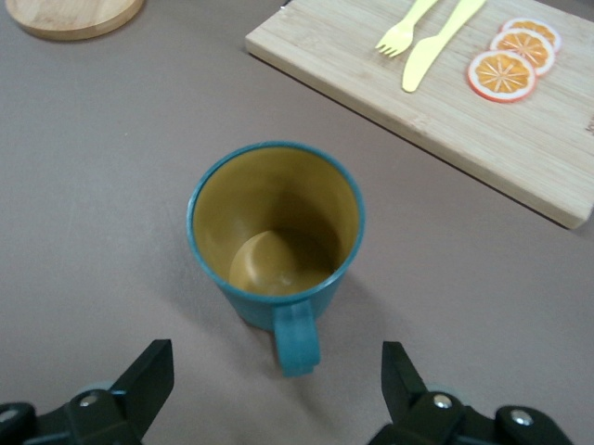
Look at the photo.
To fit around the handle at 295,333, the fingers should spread 1.8 centimeters.
